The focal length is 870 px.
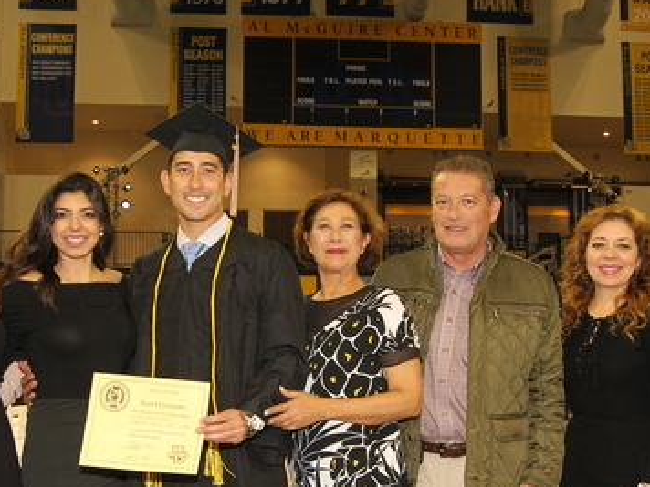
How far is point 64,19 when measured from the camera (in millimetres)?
15829

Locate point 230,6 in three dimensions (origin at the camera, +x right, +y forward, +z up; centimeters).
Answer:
(-165, 1588, 418)

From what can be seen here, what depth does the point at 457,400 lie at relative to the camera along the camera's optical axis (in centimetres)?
259

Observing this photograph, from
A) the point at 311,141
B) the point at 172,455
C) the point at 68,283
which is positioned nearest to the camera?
the point at 172,455

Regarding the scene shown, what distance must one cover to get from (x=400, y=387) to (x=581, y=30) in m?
14.5

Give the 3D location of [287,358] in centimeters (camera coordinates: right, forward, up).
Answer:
(-10, 231, -31)

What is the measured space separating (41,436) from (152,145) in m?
14.7

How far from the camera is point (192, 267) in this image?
240 centimetres

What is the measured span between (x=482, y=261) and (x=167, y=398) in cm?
113

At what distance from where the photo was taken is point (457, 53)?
1303 centimetres

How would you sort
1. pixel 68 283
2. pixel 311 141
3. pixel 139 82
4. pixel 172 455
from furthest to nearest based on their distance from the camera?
pixel 139 82 → pixel 311 141 → pixel 68 283 → pixel 172 455

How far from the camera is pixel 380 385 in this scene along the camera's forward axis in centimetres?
243

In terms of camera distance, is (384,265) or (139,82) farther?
(139,82)

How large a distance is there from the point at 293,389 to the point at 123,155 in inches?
650

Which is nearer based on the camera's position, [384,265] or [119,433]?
[119,433]

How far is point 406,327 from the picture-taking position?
8.15ft

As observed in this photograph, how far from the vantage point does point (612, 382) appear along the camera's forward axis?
8.29 ft

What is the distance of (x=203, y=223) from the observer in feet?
7.97

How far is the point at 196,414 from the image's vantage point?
210 cm

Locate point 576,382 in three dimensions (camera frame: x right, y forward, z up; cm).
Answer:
(78, 262, -43)

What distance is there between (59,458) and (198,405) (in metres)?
0.54

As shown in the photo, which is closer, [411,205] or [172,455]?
[172,455]

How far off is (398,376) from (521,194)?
15.5 metres
